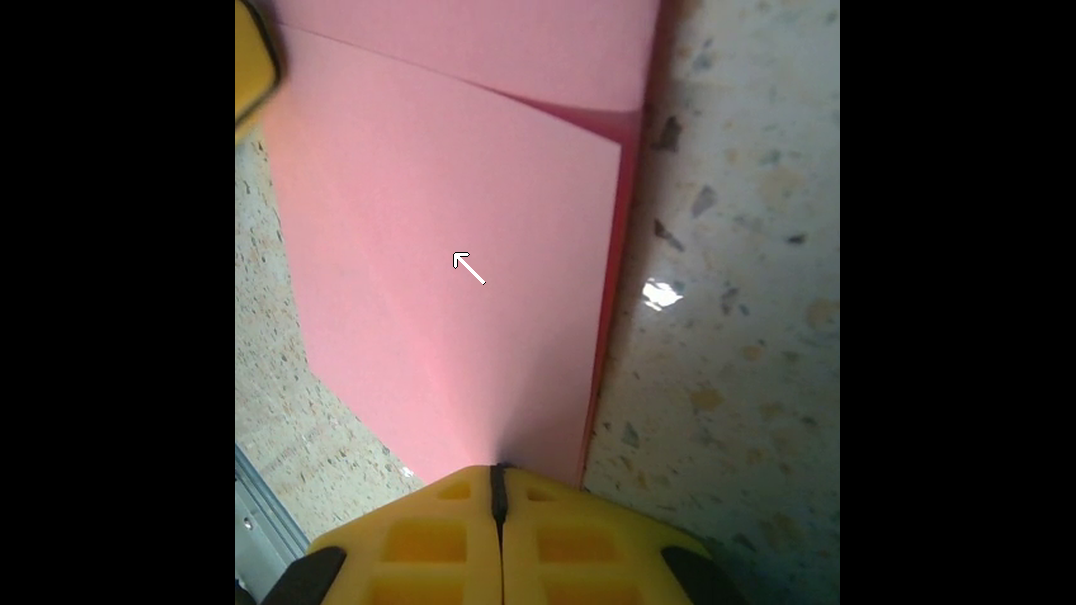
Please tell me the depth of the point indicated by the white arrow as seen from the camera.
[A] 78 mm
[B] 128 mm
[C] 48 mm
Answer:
[A] 78 mm
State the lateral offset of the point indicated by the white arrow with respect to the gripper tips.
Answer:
8 mm to the left
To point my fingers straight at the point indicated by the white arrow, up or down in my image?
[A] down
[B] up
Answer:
[B] up
